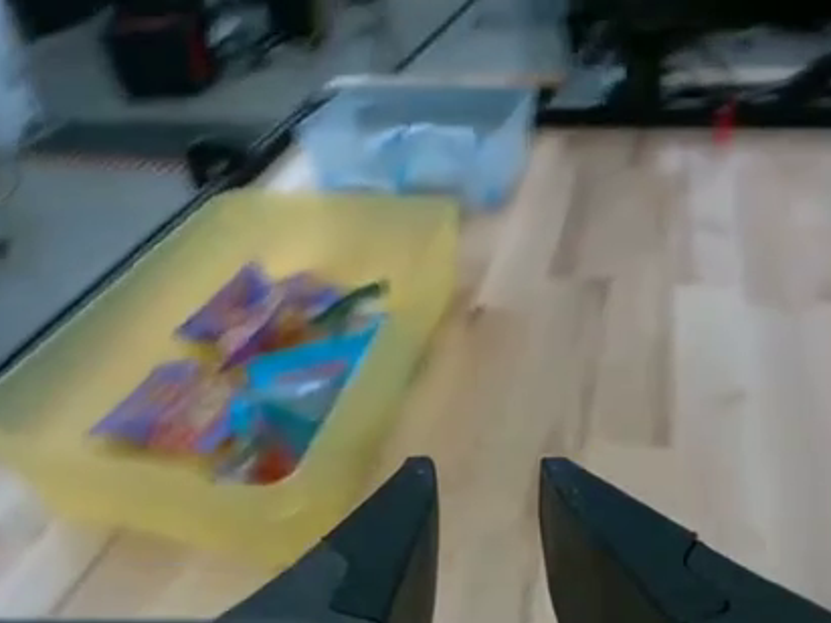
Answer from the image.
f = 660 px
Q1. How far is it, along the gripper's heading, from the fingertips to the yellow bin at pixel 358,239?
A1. Around 379 mm.

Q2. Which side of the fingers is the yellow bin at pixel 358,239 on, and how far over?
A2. 63 mm left.

